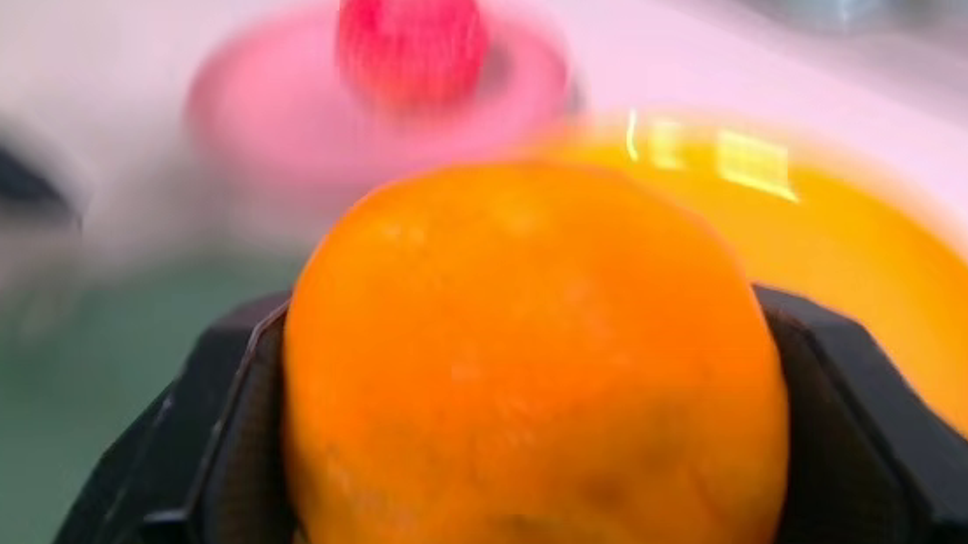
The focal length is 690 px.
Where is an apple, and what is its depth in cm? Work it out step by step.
Position in the image: (410, 34)
Opposite edges: (336, 34), (487, 34)
Size in the image = 487 - 336 = 151 px
True size ≈ 7.4 cm
Distance from the camera = focal length * true size / size in the image = 690 * 7.4 / 151 = 33.8 cm
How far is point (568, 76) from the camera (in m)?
0.346
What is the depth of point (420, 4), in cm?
32.3
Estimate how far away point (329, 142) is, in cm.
33.6
